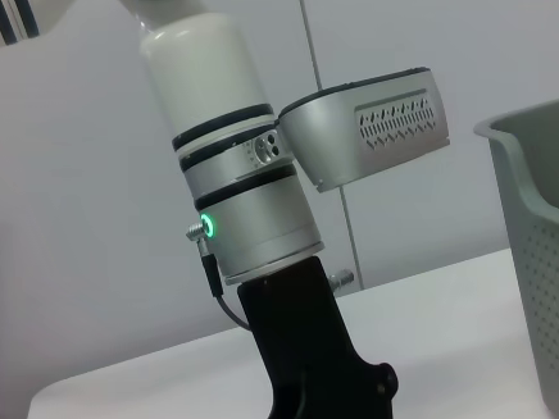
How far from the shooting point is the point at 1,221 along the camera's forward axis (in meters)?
0.760

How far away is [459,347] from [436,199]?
0.248 m

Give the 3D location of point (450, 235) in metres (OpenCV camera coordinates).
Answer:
(0.188, 0.028, 0.857)

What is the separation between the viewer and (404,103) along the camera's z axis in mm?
438

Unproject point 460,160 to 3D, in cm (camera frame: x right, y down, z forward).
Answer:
(19.7, -5.3, 84.2)

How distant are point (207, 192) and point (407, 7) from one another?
1.465 feet

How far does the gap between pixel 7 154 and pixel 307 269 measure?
43.0 centimetres

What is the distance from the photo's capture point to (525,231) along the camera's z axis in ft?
1.485

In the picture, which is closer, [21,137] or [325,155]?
[325,155]

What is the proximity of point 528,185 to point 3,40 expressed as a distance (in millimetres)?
295

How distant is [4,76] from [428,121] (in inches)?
18.00

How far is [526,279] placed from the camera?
47.6 centimetres

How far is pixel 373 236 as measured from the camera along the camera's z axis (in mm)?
842

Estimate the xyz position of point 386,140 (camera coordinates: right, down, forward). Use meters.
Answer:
(0.059, -0.038, 0.428)

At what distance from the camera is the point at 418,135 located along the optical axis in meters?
0.441

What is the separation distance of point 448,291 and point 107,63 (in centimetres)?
39.6

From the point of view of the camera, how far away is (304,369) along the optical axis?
429 millimetres

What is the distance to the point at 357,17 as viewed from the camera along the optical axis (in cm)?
78.8

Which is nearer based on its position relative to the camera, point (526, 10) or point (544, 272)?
point (544, 272)

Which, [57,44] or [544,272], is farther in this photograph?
[57,44]

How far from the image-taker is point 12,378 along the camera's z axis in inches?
31.16
